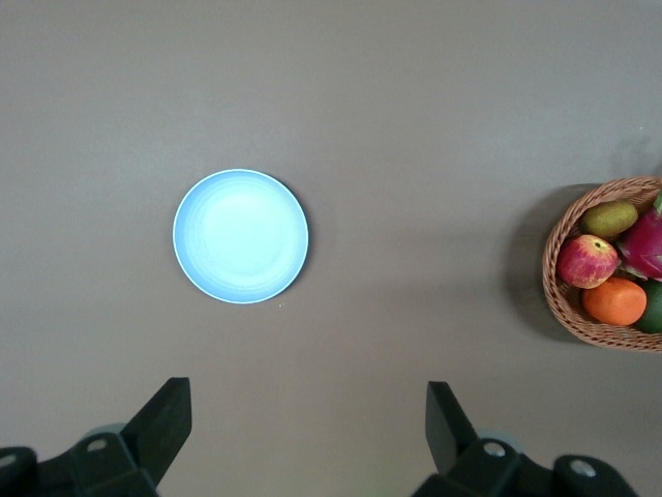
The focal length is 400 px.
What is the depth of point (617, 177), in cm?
59.9
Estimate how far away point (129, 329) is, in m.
0.630
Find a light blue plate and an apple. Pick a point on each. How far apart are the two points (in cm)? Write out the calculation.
Light blue plate: pixel (240, 230), depth ≈ 60.3 cm
Apple: pixel (587, 261), depth ≈ 53.8 cm
Difference in the image plane ≈ 48.5 cm
Depth difference = 60.3 - 53.8 = 6.5 cm
Total distance = sqrt(difference in the image plane^2 + depth difference^2) = sqrt(48.5^2 + 6.5^2) = 48.9 cm
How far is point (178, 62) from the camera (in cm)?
57.2
